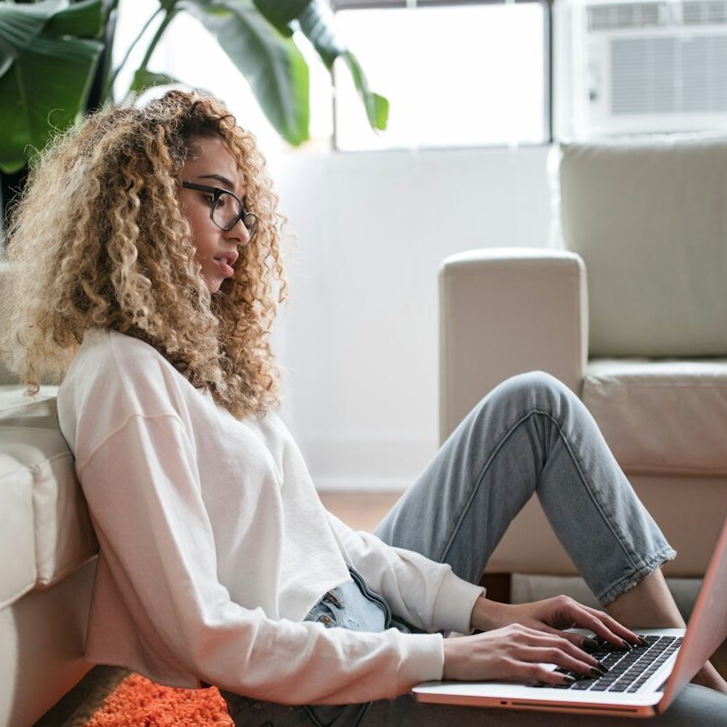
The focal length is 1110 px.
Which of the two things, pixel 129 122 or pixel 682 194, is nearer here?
pixel 129 122

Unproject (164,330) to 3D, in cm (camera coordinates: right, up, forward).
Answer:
(-19, 3, 108)

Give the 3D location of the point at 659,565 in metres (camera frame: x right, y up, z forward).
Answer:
(0.34, -0.23, 1.26)

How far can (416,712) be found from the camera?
3.49 ft

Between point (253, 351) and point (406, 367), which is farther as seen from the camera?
point (406, 367)

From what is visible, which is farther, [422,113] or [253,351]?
[422,113]

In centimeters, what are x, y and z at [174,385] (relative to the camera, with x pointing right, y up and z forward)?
(-18, -2, 104)

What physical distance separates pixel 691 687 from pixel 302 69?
6.93 ft

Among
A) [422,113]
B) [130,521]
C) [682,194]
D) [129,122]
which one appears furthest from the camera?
[422,113]

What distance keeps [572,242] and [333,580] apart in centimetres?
135

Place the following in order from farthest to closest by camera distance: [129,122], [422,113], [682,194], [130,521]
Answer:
1. [422,113]
2. [682,194]
3. [129,122]
4. [130,521]

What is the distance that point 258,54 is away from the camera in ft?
9.12

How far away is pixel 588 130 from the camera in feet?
11.1

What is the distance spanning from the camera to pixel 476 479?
4.37 feet

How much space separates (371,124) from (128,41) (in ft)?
2.91

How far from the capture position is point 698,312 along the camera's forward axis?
224 cm

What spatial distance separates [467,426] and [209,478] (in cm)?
41

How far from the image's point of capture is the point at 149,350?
105 centimetres

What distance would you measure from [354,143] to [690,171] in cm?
142

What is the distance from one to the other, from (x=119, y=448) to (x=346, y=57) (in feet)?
6.06

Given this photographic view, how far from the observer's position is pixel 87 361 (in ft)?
3.51

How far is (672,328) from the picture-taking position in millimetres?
2234

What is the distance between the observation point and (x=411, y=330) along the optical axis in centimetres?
343
